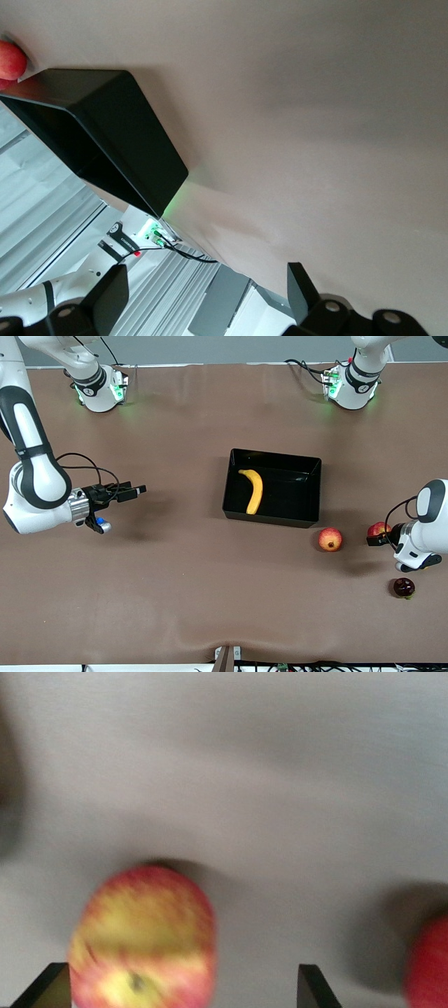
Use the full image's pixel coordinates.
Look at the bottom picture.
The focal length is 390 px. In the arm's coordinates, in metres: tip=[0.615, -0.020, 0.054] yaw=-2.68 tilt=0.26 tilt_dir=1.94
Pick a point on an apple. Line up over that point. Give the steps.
Apple: at (143, 965)
Spot straight below the gripper: (183, 984)
Error right in the image ≈ -0.016 m
Error up in the image ≈ 0.012 m
Image right, in the arm's axes = (cos(yaw), sin(yaw)) = (cos(-2.68), sin(-2.68)) = (-0.895, -0.445)
Image up, in the arm's axes = (-sin(yaw), cos(yaw)) = (0.445, -0.895)
Move = error right * image right + error up * image up = -0.016 * (-0.895, -0.445) + 0.012 * (0.445, -0.895) = (0.020, -0.004) m
Target = tip + move = (0.615, -0.020) + (0.020, -0.004) = (0.635, -0.024) m
Length of the move = sqrt(0.020^2 + (-0.004)^2) = 0.02040 m
Already lined up (within 0.02 m)? 0.02040 >= 0.02, so no
